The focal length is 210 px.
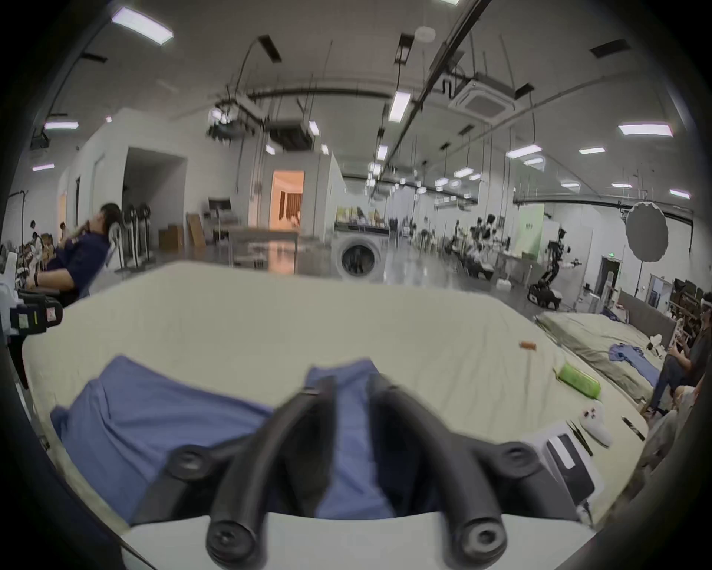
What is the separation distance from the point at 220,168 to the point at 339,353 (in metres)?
6.973

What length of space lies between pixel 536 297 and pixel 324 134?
9574mm

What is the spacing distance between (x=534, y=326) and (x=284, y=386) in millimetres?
1016

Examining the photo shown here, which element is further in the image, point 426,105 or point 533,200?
point 533,200

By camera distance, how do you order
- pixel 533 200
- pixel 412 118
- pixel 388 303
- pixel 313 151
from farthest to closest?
1. pixel 533 200
2. pixel 313 151
3. pixel 412 118
4. pixel 388 303

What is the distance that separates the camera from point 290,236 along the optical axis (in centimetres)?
196.4

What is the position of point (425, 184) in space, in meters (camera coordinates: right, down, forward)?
(2.878, -4.155, 7.770)

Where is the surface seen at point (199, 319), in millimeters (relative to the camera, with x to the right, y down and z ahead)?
(-464, 101, 509)

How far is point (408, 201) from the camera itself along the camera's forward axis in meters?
7.693

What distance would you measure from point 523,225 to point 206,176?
8.569m

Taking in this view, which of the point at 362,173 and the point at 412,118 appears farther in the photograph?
the point at 362,173

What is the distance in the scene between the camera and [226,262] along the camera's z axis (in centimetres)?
333.3

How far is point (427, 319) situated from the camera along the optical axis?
0.703 meters

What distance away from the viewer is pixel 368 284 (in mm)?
1024

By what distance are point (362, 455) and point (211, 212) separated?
6.507m

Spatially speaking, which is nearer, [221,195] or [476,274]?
[476,274]

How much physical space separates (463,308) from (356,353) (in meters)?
0.589

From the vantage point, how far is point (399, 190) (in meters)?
7.659

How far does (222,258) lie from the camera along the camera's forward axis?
361.8 cm

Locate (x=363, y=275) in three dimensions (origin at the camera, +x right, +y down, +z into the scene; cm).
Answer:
(8.4, -10.5, 224.9)

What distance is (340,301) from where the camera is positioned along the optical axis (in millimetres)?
785

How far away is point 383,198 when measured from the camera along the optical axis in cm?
779.3

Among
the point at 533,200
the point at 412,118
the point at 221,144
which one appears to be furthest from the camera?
the point at 533,200
